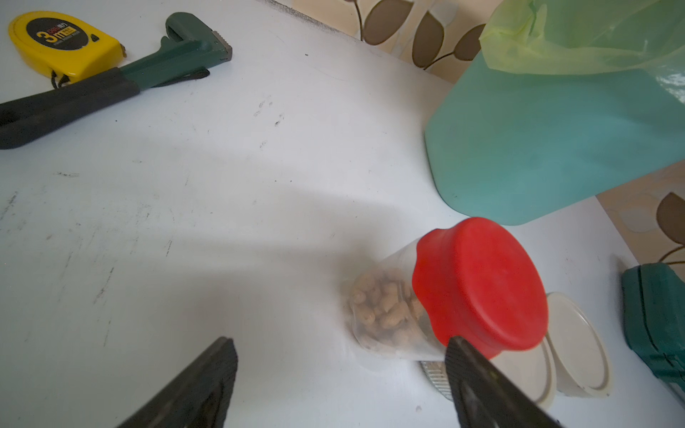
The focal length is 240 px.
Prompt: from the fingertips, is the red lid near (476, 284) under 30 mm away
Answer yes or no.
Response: No.

